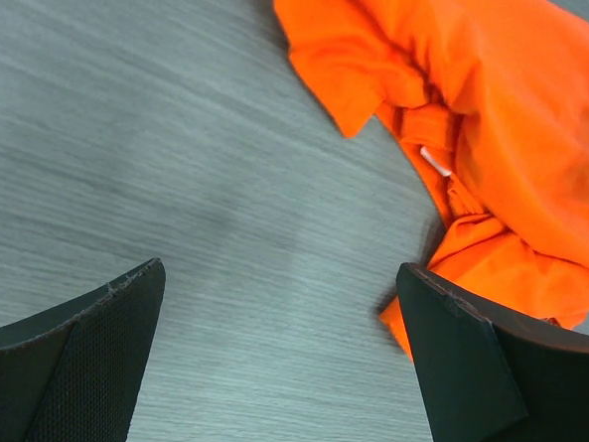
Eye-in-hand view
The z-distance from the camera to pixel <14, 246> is 7.1 in.
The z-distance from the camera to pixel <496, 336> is 3.2 in.
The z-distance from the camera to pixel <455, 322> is 4.0 in.
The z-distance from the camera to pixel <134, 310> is 4.7 in.
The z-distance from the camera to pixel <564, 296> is 11.1 in.
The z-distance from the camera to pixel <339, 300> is 9.9 in.
